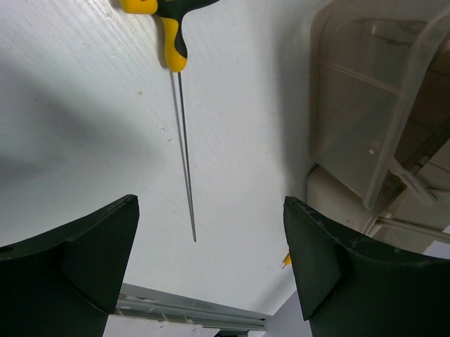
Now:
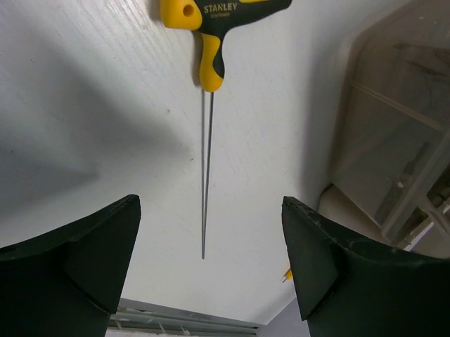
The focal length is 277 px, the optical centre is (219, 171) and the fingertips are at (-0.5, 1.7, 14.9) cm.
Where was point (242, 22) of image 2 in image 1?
[199, 6]
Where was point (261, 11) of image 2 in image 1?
out of view
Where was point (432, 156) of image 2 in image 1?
[393, 119]
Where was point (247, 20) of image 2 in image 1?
[203, 4]
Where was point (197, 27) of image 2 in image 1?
[155, 11]
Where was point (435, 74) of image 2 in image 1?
[400, 44]
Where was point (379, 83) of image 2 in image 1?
[347, 59]
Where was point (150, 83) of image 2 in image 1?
[120, 67]
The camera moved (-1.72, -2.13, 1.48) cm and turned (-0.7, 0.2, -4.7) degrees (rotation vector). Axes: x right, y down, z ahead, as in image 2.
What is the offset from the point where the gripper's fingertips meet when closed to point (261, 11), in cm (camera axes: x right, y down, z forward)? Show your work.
Match in image 1: out of view, so can't triangulate
Estimated depth ≈ 14.4 cm
Right of the camera = (x − centre x) × depth / focal length = (261 − 219) × 14.4 / 277 = 2.2 cm
Down from the camera = (y − centre y) × depth / focal length = (11 − 171) × 14.4 / 277 = -8.3 cm
From the fingertips = (right, down, depth) − fingertips = (2.2, -8.3, 14.4) − (-0.5, 1.7, 14.9) = (2.7, -10.0, -0.5) cm
Is that point where the fingertips would close? no
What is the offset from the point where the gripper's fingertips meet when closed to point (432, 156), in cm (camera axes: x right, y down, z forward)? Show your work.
Match in image 1: (393, 119)
Lens distortion: small
Corrected for the turn = (393, 119) rotated by (0.7, -0.2, 4.7) degrees = (396, 130)
Parallax in x = 396 − 432 = -36 px
Pixels from centre = 396 − 219 = 177 px
Depth = (focal length × move right − pixels from centre × move ahead) / parallax = (277 × (-1.72) − 177 × 1.48) / (-36) = (-476.44 − 261.96) / (-36) = -738.4 / (-36) = 20.5 cm
Right of the camera ≈ 16.0 cm
Down from the camera ≈ -1.1 cm
From the fingertips = (right, down, depth) − fingertips = (16.0, -1.1, 20.5) − (-0.5, 1.7, 14.9) = (16.5, -2.8, 5.6) cm
Is that point where the fingertips would close? no
